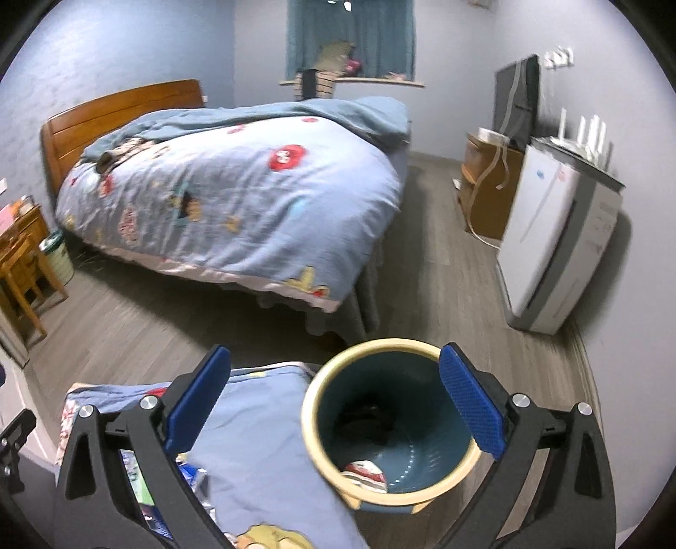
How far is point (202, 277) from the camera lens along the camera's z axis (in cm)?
56.2

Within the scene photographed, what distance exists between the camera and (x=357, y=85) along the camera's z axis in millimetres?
2279

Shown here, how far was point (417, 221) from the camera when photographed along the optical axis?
4.355 ft

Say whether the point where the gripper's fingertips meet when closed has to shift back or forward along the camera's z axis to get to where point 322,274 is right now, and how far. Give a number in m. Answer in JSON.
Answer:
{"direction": "forward", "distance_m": 0.235}

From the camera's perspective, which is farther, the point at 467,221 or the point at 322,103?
the point at 467,221

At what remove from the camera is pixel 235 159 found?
19.36 inches

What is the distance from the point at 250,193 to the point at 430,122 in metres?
2.64

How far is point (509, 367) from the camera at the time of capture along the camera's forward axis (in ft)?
2.02

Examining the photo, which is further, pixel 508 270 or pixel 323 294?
pixel 508 270

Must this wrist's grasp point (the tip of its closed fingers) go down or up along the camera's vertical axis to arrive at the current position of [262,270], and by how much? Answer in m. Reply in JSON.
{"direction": "up", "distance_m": 0.047}

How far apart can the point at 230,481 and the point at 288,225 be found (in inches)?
15.39

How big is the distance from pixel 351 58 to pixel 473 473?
3.74m

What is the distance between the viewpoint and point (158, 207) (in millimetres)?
596

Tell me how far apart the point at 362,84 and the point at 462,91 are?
1.08 meters

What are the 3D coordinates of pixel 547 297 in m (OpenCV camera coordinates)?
(0.681, 0.067, 0.621)

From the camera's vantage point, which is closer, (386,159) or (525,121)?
(386,159)

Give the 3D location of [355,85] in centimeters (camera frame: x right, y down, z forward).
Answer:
(23.1, -209.7, 228.8)

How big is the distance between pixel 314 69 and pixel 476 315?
301.0 centimetres

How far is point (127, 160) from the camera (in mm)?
734

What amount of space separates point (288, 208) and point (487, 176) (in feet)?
3.53

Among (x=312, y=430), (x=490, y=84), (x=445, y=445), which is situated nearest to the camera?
(x=312, y=430)

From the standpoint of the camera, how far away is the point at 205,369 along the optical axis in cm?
8.4

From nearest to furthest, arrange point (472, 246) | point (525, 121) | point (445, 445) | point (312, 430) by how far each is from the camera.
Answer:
point (312, 430) → point (445, 445) → point (525, 121) → point (472, 246)

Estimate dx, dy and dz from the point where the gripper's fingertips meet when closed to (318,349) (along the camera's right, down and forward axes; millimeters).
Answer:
(-46, 166, 570)

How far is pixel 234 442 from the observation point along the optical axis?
0.29m

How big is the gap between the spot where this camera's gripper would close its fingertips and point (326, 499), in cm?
26.1

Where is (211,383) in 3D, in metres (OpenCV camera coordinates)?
(-0.047, 0.041, 0.085)
